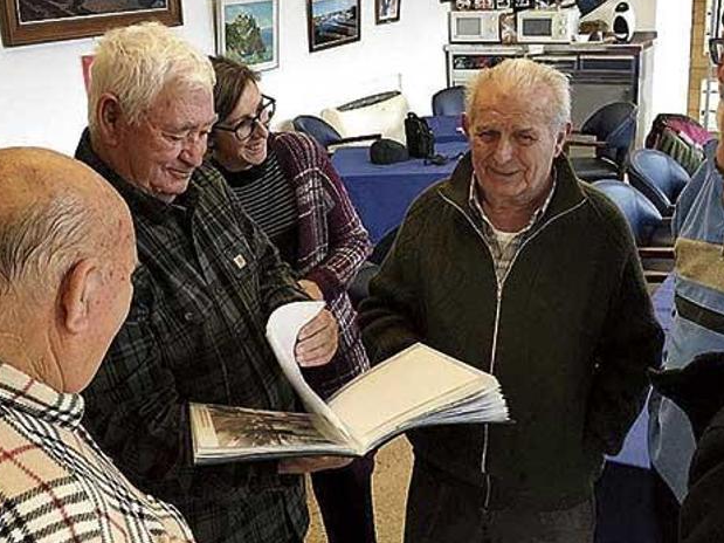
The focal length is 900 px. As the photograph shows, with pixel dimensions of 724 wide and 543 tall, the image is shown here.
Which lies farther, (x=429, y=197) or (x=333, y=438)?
(x=429, y=197)

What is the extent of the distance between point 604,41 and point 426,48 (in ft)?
4.46

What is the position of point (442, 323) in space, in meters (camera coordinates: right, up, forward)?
(0.15, -0.10, 1.70)

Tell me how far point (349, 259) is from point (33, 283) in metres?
1.39

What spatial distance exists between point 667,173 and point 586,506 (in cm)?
309

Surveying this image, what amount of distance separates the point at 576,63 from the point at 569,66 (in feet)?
0.18

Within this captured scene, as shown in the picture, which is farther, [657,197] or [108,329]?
[657,197]

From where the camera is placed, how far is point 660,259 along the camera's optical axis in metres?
3.25

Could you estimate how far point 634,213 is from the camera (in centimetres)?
357

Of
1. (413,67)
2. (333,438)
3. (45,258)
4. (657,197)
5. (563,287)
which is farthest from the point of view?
(413,67)

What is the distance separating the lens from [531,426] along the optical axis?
5.46 feet

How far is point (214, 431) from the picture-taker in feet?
4.45

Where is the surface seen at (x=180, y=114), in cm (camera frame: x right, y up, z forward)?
(-29, 25, 146)

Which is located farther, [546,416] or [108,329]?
[546,416]

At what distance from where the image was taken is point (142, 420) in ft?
4.56

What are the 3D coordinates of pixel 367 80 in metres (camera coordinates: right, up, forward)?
(0.04, 1.32, 6.21)

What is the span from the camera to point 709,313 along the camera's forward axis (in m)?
1.50

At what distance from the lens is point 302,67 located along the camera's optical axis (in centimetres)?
540

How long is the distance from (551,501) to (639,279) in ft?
1.47

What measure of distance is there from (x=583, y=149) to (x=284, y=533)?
5.03 m

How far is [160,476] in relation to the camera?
142 centimetres

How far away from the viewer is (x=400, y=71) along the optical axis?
6.61 m

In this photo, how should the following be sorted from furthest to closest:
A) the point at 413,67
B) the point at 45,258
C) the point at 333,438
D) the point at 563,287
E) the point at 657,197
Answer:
1. the point at 413,67
2. the point at 657,197
3. the point at 563,287
4. the point at 333,438
5. the point at 45,258
